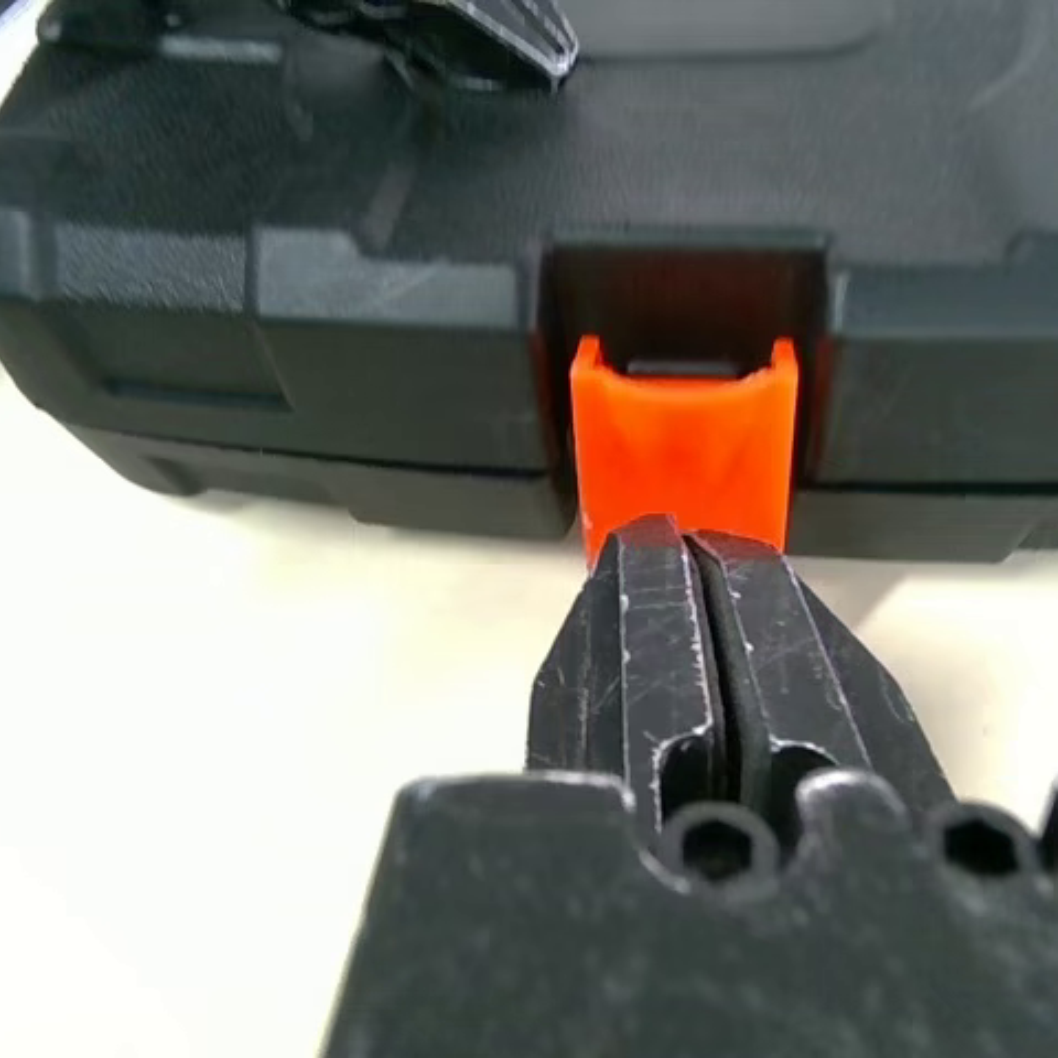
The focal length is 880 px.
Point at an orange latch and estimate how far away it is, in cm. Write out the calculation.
Pixel: (679, 430)
Endpoints: (574, 449), (794, 449)
Span in the image = 794 - 574 = 220 px
Actual span: about 2.7 cm
Depth = focal length * actual span / span in the image = 880 * 2.7 / 220 = 10.8 cm
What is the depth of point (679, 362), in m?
0.12
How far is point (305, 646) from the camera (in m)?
0.15
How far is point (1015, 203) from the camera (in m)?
0.11
